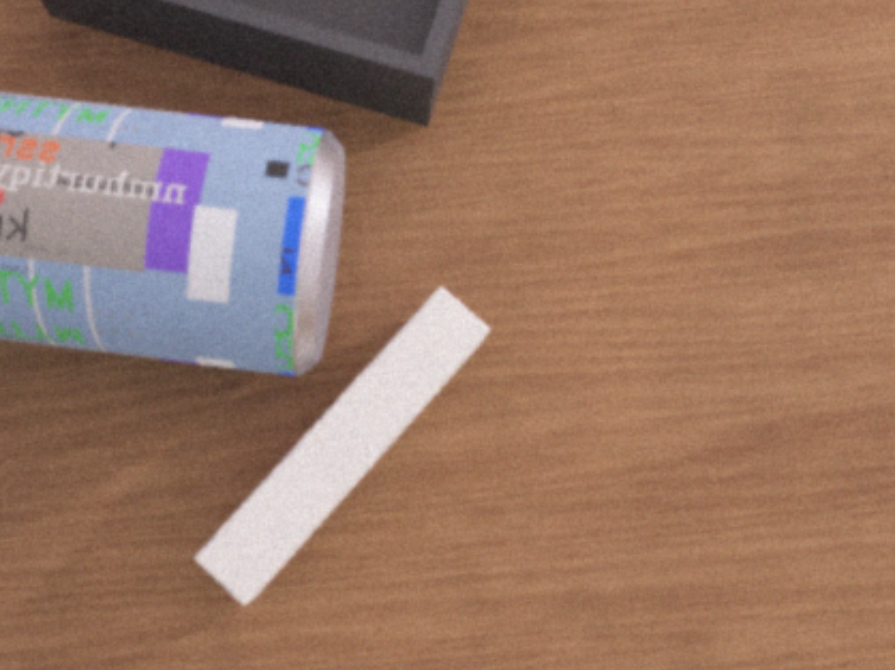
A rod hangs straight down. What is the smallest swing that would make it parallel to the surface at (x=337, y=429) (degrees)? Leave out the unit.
90
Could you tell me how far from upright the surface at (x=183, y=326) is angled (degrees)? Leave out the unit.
35
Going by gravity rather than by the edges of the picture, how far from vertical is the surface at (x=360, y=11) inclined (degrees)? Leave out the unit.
90
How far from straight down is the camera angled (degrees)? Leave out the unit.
11
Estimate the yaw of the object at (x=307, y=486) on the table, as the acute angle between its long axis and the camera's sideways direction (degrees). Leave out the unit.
49
